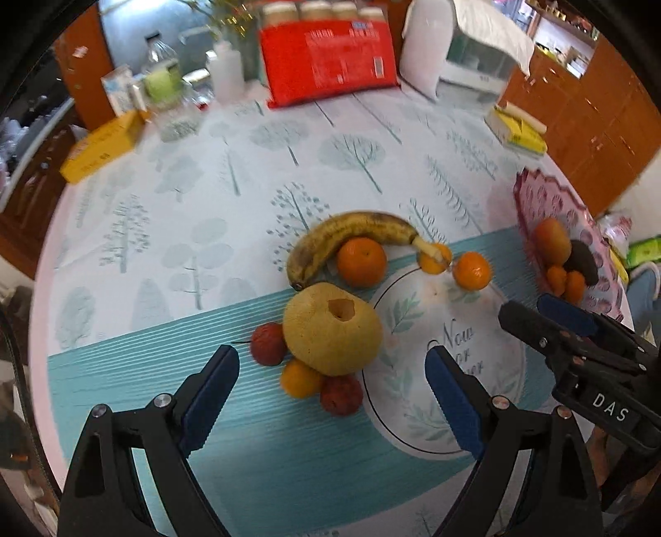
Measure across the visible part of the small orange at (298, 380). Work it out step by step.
Physical span ≈ 3.1 cm
Opposite edges: (282, 370), (318, 393)
Apparent span = √((318 − 282)² + (393 − 370)²) = 43 px
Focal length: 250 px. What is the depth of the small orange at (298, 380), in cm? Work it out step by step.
Depth = focal length × physical span / apparent span = 250 × 3.1 / 43 = 18.0 cm
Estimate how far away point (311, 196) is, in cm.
27.9
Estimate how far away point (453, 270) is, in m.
0.243
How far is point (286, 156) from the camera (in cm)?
30.6
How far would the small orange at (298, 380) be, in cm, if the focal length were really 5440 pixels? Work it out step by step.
Depth = focal length × physical span / apparent span = 5440 × 3.1 / 43 = 392.2 cm
